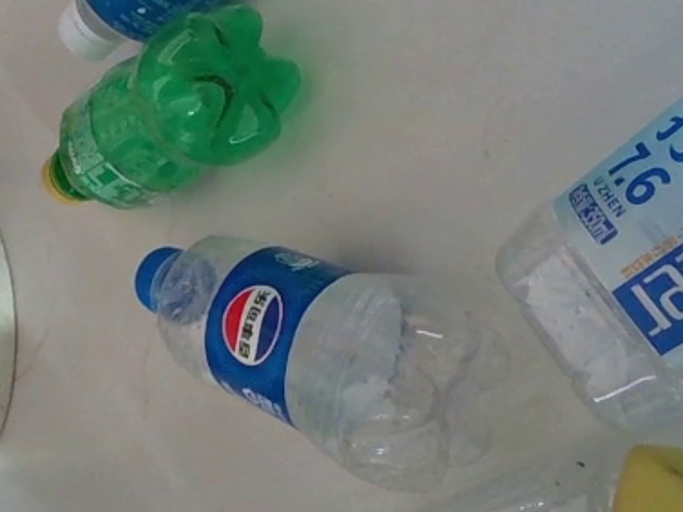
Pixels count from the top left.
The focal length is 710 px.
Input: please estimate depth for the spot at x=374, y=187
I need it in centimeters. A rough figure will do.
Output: 27 cm
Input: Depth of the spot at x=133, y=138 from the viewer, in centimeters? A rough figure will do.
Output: 27 cm
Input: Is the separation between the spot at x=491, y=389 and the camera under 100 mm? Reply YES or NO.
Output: NO
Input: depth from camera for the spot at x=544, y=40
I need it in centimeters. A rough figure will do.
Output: 23 cm
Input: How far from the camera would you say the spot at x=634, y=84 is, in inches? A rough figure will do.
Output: 8 in
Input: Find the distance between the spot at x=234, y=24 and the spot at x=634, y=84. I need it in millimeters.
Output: 137 mm
